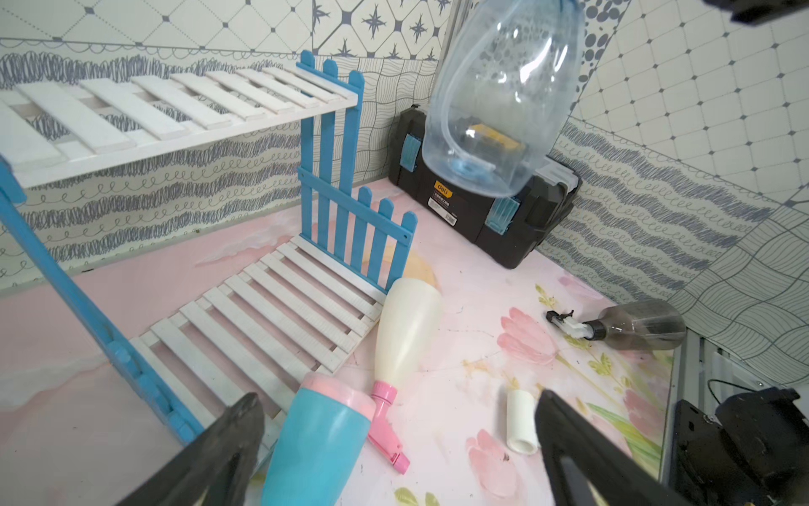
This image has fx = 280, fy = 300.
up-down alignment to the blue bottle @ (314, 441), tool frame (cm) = down: 17
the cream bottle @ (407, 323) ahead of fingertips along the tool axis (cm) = 23
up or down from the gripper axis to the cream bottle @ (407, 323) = down
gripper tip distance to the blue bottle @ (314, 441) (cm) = 21
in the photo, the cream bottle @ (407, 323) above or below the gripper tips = above
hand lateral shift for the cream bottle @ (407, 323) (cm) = right: 1
